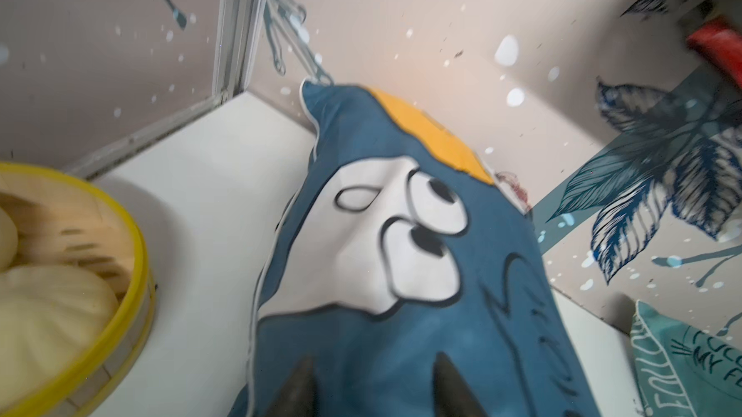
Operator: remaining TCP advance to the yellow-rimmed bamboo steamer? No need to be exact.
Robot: 12 cm
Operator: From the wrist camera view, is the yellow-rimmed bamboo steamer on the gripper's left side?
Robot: yes
